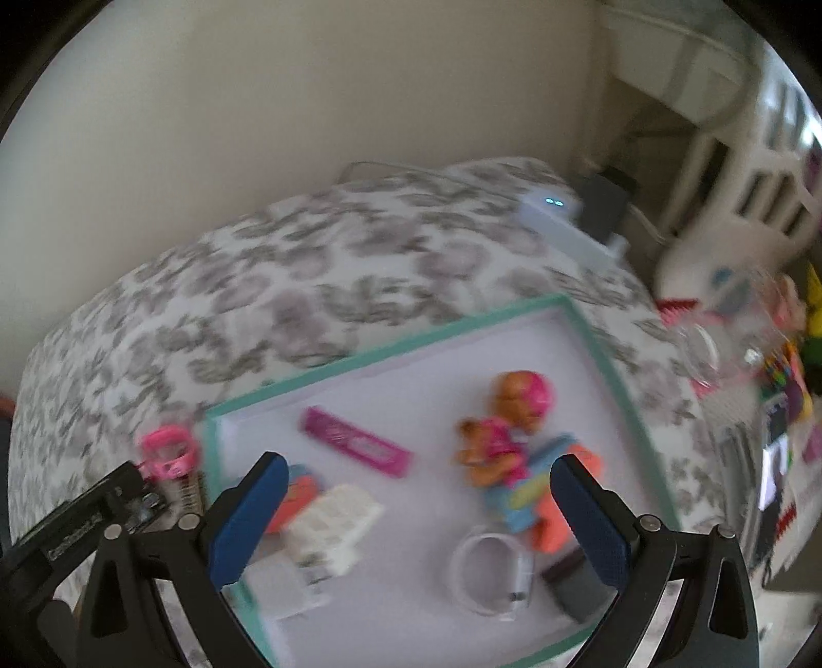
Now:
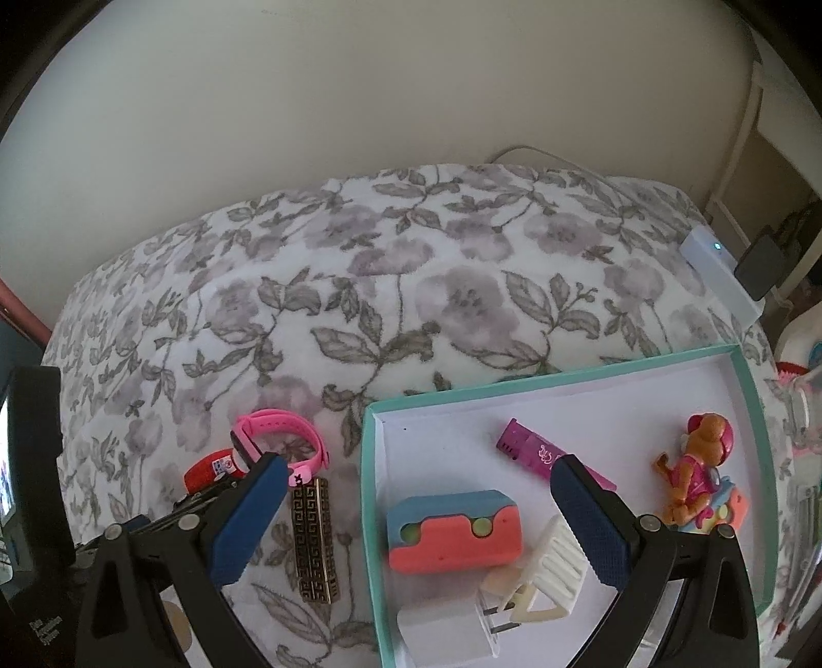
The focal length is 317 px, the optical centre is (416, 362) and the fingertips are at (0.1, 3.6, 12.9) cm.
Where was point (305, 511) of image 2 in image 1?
[189, 497]
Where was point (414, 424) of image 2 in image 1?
[249, 422]
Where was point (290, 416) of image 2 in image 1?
[175, 430]
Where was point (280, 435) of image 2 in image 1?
[174, 445]
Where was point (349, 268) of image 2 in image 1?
[211, 309]
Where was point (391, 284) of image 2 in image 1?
[236, 316]
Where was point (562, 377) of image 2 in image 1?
[340, 365]
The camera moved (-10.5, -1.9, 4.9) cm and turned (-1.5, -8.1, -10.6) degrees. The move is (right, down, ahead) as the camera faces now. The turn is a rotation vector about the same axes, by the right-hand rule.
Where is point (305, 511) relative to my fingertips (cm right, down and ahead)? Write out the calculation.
Match in image 1: (189, 497)
Lens distortion: too large to triangulate
Depth ≈ 16.5 cm
Right of the camera ≈ -6.6 cm
Down from the camera ≈ 8.8 cm
From the fingertips = (right, down, depth) − fingertips = (-6.6, 8.8, 16.5) − (0.1, 3.6, 12.9) = (-6.7, 5.2, 3.6) cm
Is that point where the fingertips would close? no
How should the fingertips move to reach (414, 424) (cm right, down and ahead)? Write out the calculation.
Match in image 1: (249, 422)
Lens distortion: too large to triangulate
Depth ≈ 19.3 cm
Right of the camera = (x − centre x) × depth / focal length = (414 − 416) × 19.3 / 317 = -0.1 cm
Down from the camera = (y − centre y) × depth / focal length = (424 − 362) × 19.3 / 317 = 3.8 cm
From the fingertips = (right, down, depth) − fingertips = (-0.1, 3.8, 19.3) − (0.1, 3.6, 12.9) = (-0.2, 0.2, 6.4) cm
Is that point where the fingertips would close? no
